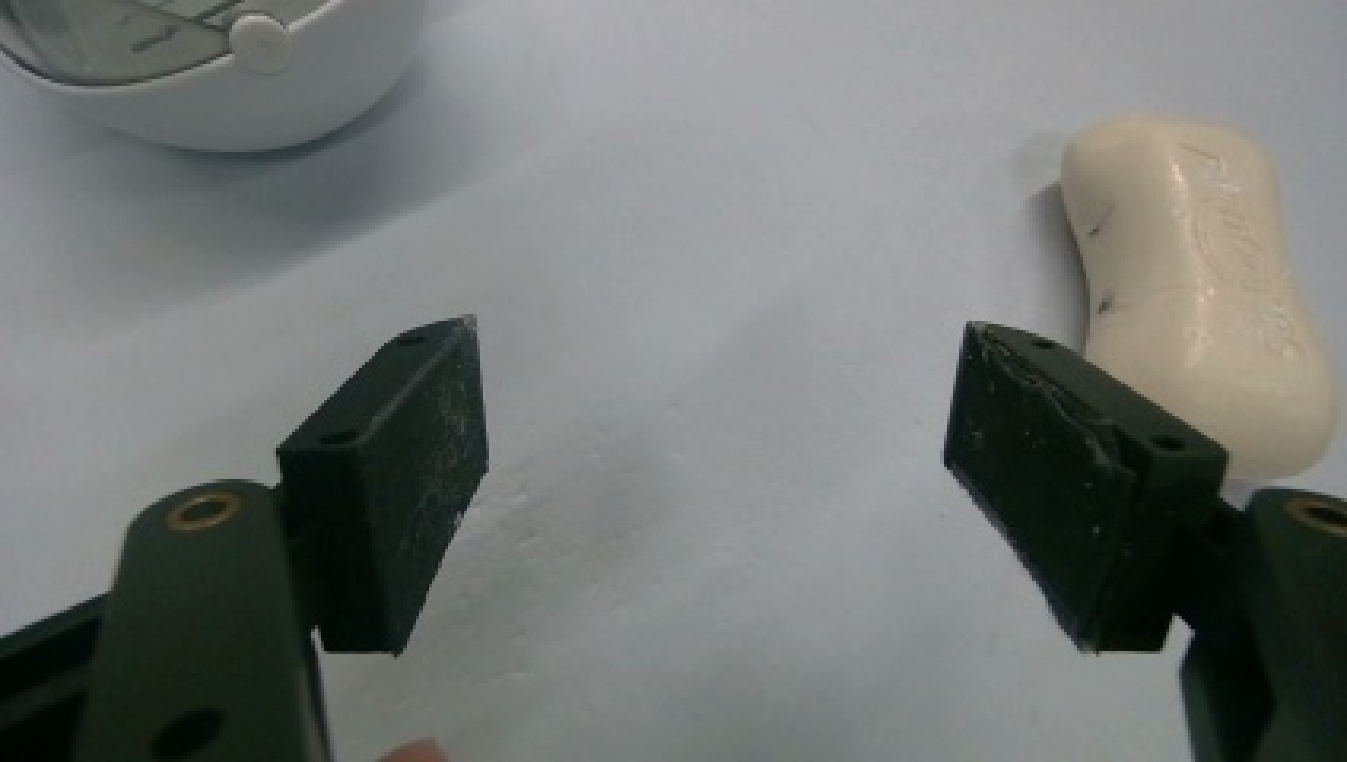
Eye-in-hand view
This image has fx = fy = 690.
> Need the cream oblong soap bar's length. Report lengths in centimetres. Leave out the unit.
8.7
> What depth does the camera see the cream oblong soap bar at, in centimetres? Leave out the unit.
14.0
